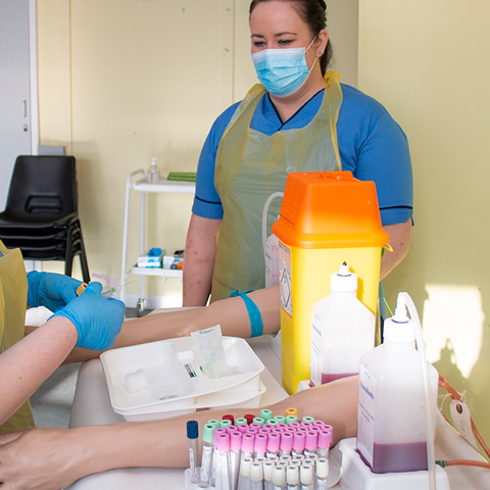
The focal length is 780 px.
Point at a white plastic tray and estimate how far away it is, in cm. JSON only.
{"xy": [178, 378], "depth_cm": 124.4}
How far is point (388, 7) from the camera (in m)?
1.710
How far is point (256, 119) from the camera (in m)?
1.748
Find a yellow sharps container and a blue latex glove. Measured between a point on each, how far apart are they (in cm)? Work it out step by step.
Yellow sharps container: pixel (320, 253), depth ≈ 110.6 cm
Blue latex glove: pixel (94, 319), depth ≈ 112.4 cm
Offset in the image plane ≈ 33.6 cm
Depth offset = 112.4 − 110.6 = 1.8 cm
Straight-line distance = √(offset in the image plane² + depth offset²) = √(33.6² + 1.8²) = 33.6 cm
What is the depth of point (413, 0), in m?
1.685
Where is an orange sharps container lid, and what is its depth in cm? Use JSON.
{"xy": [330, 211], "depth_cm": 110.2}
